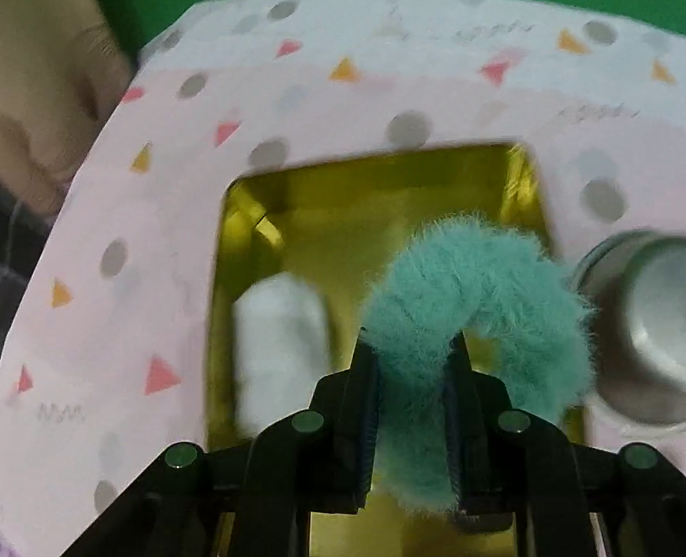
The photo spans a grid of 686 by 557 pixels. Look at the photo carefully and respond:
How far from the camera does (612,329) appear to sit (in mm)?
177

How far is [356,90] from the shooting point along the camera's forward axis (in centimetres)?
30.3

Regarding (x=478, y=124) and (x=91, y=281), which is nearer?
(x=478, y=124)

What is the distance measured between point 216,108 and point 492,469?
0.35m

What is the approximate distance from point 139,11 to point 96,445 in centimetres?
55.0

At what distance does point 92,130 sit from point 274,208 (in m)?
0.35

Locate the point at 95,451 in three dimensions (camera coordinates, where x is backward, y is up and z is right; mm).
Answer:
(-251, -129, -185)

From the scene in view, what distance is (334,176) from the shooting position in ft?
0.78

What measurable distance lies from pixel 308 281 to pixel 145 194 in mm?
171

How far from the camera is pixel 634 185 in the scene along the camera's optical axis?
0.738 feet

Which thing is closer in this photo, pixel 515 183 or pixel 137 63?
pixel 515 183

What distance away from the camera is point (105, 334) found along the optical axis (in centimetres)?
28.1

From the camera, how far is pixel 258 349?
8.45 inches

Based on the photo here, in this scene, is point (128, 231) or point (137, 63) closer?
point (128, 231)

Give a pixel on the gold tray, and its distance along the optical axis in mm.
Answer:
(388, 188), 248 mm

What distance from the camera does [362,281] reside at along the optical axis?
247 millimetres

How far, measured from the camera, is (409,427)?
4.64 inches

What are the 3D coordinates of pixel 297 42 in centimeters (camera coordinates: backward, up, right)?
(-34.1, 21.4, -4.9)
